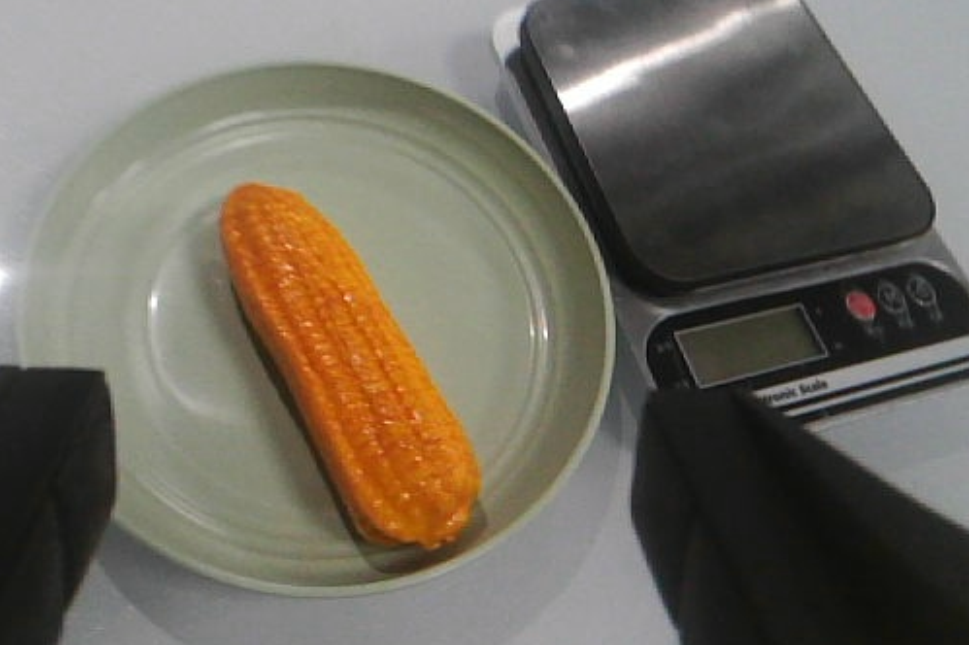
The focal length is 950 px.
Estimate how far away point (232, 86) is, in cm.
36.3
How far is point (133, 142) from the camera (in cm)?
34.5
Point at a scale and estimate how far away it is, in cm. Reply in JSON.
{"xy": [744, 160], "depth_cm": 36.9}
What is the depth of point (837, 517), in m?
0.081
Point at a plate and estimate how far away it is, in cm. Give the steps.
Position in the image: (521, 265)
Endpoints: (184, 87), (461, 559)
Apparent size = √((461 − 184)² + (559 − 87)²) = 547 px
Physical size ≈ 19.3 cm
Distance from the camera = focal length × physical size / apparent size = 950 × 19.3 / 547 = 33.5 cm
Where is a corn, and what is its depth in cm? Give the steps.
Position in the image: (344, 360)
Endpoints: (258, 182), (442, 546)
Apparent size = √((442 − 258)² + (546 − 182)²) = 408 px
Physical size ≈ 13.4 cm
Distance from the camera = focal length × physical size / apparent size = 950 × 13.4 / 408 = 31.2 cm
